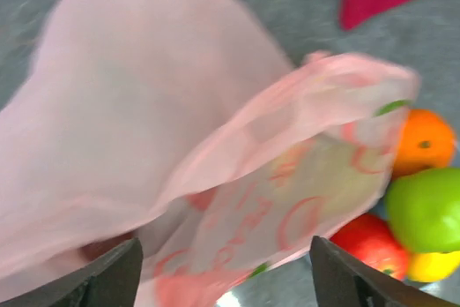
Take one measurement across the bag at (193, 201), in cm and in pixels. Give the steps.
Physical span ≈ 20.8 cm
Opposite edges: (13, 97), (292, 259)
Apparent span = √((292 - 13)² + (259 - 97)²) = 323 px
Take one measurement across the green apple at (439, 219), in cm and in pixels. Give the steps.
Physical span ≈ 6.8 cm
Opposite edges: (436, 168), (441, 251)
Apparent span = √((441 - 436)² + (251 - 168)²) = 83 px
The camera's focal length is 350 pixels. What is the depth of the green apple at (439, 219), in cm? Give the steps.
Depth = focal length × physical span / apparent span = 350 × 6.8 / 83 = 28.7 cm
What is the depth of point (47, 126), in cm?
20.5
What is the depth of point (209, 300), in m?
0.23
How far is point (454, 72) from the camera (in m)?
0.39
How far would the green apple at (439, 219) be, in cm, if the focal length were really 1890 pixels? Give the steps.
Depth = focal length × physical span / apparent span = 1890 × 6.8 / 83 = 154.8 cm
